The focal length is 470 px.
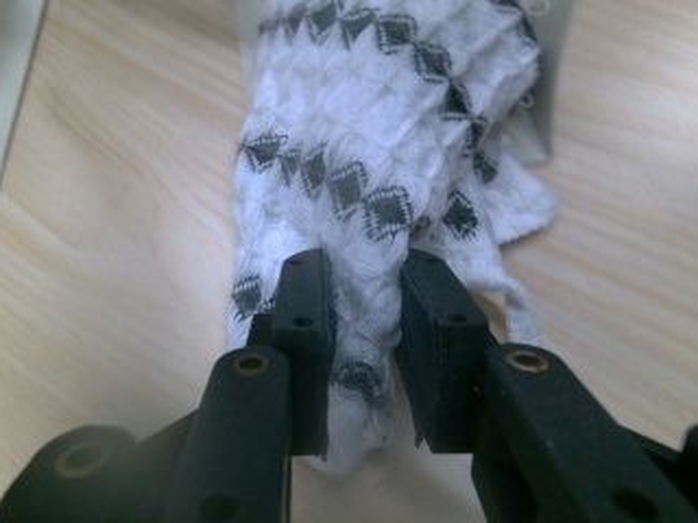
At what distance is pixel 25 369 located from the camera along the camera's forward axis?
11.2cm

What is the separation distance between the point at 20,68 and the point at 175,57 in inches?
2.08

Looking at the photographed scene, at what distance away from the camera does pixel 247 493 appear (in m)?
0.047

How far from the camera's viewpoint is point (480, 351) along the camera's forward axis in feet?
0.241

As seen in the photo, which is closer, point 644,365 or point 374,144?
point 374,144

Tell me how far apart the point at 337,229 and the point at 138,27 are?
0.412 ft

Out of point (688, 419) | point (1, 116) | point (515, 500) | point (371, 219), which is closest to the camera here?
point (515, 500)

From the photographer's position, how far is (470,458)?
108mm

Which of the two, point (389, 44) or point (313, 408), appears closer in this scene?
point (313, 408)

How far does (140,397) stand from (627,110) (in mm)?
162

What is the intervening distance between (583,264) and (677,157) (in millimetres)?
48

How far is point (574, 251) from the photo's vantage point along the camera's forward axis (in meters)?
0.130

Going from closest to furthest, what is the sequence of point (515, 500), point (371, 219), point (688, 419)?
point (515, 500), point (371, 219), point (688, 419)

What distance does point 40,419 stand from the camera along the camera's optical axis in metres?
0.107

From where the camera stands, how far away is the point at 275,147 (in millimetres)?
111

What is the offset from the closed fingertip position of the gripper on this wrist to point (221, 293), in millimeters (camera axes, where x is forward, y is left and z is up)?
(9, 35, 0)

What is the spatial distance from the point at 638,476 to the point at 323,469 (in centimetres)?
6.1

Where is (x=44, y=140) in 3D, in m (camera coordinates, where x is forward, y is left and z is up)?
(0.140, 0.095, 0.038)

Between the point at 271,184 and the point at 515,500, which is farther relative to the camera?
the point at 271,184

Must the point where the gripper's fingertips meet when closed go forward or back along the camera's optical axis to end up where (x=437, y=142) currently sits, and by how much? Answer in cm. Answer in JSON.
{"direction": "back", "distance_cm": 2.0}

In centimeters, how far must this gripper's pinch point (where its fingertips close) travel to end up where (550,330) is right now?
4.9

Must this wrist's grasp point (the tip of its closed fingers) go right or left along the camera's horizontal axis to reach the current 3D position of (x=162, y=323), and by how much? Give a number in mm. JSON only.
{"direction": "left", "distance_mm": 49}

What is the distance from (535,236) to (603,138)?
0.045m

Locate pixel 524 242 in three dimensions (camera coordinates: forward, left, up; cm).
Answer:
(12.5, -4.5, 0.5)

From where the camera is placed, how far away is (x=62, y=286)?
0.121m

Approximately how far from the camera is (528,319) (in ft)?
0.344

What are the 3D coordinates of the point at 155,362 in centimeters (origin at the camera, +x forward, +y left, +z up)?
(11.4, 4.8, -2.5)
